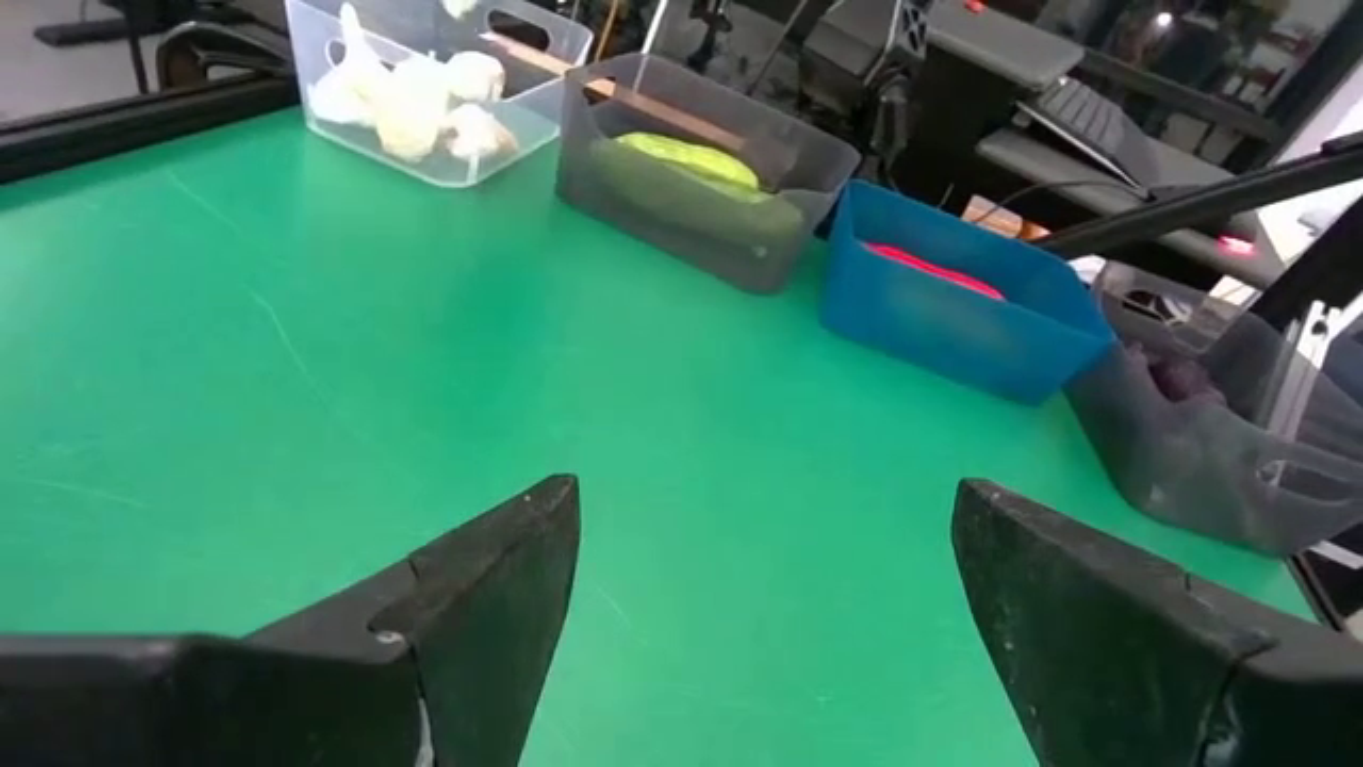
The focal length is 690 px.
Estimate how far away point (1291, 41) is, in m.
2.60
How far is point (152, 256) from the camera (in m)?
0.32
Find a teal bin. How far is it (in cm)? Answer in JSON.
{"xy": [1014, 344], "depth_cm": 44.4}
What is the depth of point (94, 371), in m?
0.26
